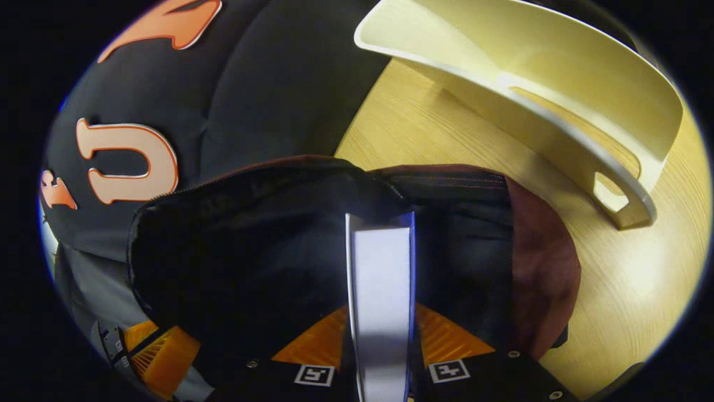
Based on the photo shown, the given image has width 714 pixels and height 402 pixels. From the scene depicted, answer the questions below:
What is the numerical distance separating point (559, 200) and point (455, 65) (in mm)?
186

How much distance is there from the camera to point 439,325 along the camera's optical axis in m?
0.099

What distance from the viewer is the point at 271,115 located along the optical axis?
1.242 feet

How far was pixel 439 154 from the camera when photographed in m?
0.295

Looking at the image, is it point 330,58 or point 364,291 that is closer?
point 364,291

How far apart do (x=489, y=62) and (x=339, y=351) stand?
1.055 ft

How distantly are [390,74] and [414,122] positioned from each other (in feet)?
0.587

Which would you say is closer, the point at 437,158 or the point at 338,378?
the point at 338,378

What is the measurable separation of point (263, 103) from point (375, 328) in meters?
0.415

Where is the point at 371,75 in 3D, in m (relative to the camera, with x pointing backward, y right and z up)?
(-0.423, 0.026, 0.308)

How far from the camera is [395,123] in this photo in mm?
381

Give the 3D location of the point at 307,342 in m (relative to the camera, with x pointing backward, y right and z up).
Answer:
(-0.089, -0.026, -0.077)

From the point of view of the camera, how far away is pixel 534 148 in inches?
6.66

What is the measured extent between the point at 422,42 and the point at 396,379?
0.291 metres

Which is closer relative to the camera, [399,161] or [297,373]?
[297,373]

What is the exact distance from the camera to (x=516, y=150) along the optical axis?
20.3 cm

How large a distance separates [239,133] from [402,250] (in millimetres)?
398

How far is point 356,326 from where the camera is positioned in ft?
0.337

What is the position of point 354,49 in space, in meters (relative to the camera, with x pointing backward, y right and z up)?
(-0.346, -0.010, 0.330)

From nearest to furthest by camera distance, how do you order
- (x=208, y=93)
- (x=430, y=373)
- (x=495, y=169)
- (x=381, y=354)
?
1. (x=430, y=373)
2. (x=381, y=354)
3. (x=495, y=169)
4. (x=208, y=93)

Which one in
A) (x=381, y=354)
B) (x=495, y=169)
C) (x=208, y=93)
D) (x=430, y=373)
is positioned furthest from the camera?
(x=208, y=93)

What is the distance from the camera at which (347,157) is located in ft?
1.627

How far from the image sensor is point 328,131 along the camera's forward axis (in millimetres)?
472
